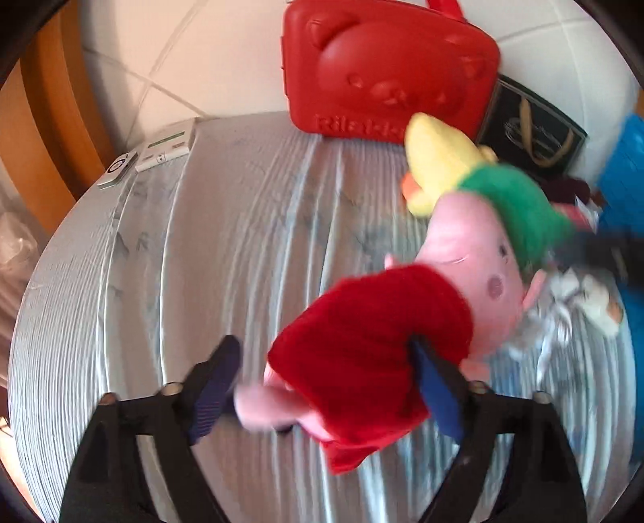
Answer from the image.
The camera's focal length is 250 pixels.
What's the camera's distance to the surface at <386, 155>?
(A) 144 millimeters
(B) 284 millimeters
B
Depth of the surface at <172, 82> from the viewer?
(A) 97 millimeters
(B) 163 millimeters
(C) 274 millimeters
(D) 461 millimeters
C
Figure out the depth difference between the surface at <446, 185> and the closer surface at <194, 414>
(A) 245 millimeters
(B) 120 millimeters
B
